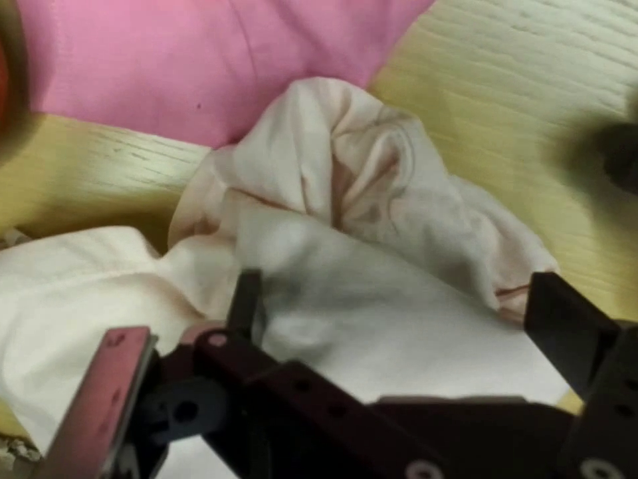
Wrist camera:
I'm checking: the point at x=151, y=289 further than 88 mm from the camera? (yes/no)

yes

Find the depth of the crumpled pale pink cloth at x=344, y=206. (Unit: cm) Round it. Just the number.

17

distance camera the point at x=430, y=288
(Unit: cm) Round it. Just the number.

15

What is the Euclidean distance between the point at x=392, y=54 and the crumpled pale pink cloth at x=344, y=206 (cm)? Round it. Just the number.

6

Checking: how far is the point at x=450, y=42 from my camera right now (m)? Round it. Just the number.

0.19

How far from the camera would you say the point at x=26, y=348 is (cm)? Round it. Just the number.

17

